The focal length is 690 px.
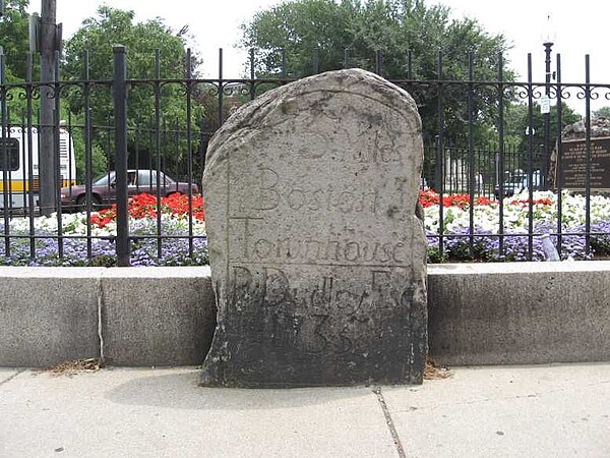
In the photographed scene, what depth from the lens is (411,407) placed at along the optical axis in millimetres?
3697

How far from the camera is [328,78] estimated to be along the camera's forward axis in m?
4.00

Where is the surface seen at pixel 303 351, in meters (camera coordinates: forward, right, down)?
(4.04, -0.01, 0.72)

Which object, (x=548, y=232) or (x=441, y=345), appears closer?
(x=441, y=345)

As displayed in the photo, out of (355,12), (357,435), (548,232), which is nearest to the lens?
(357,435)

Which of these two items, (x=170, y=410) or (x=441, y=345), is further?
(x=441, y=345)

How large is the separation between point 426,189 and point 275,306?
24.1 feet

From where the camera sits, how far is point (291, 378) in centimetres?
405

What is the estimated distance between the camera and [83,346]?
4.47 m

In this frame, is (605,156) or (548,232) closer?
(548,232)

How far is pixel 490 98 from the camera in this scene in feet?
22.6

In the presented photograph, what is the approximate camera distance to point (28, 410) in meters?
3.71

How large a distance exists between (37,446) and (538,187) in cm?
1442

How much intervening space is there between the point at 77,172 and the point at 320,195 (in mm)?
18528

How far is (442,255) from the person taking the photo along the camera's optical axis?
5.42 metres

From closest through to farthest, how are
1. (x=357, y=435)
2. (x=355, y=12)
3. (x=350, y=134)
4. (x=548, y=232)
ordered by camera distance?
(x=357, y=435), (x=350, y=134), (x=548, y=232), (x=355, y=12)

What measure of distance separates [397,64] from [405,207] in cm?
2555

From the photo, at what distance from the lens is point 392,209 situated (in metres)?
4.03

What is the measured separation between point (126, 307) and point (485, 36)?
29489 mm

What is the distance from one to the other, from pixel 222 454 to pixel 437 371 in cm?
173

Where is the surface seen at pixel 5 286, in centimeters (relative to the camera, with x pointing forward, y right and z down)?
(445, -194, 37)

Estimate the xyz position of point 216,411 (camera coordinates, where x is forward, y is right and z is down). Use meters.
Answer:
(3.66, -0.48, 0.98)

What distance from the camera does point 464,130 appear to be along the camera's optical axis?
24.5m
